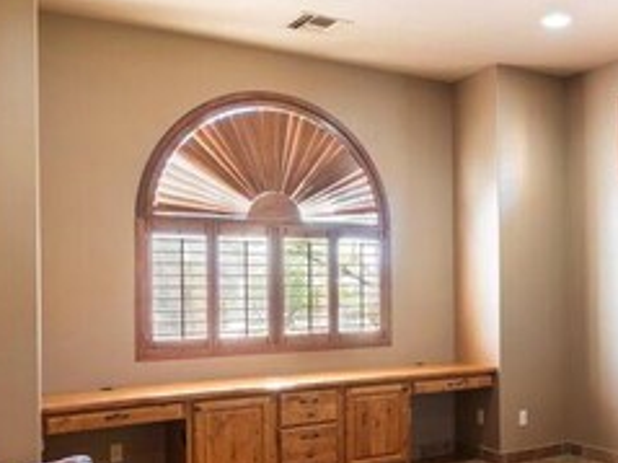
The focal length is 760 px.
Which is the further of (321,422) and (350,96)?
(350,96)

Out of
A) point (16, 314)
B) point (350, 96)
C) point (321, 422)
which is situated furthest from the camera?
point (350, 96)

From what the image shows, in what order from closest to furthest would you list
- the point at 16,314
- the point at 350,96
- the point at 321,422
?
the point at 16,314 < the point at 321,422 < the point at 350,96

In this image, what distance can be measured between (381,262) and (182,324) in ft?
5.40

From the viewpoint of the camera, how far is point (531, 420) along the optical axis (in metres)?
5.90

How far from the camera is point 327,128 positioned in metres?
6.13

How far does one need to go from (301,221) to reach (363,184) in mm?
627

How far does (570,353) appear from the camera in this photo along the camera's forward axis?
6076 millimetres

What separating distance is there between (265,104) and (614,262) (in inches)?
116

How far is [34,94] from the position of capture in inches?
179

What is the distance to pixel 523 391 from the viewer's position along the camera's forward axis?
19.3 ft

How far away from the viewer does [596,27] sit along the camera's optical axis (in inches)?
198

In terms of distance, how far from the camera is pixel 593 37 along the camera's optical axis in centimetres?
524

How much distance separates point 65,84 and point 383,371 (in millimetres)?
2963

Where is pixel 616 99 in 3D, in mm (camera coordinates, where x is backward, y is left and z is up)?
(-5727, -2444, 1052)

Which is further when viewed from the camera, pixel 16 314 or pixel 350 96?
pixel 350 96

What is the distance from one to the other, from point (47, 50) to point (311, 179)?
194 cm

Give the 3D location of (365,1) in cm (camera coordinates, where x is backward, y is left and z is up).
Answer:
(-483, -39, 142)

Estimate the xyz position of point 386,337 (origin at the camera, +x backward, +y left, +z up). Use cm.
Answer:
(-619, -66, -88)

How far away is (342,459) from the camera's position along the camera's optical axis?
17.5 ft

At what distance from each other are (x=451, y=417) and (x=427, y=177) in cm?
206

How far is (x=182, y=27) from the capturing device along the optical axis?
5538 millimetres

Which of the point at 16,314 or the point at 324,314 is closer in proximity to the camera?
the point at 16,314
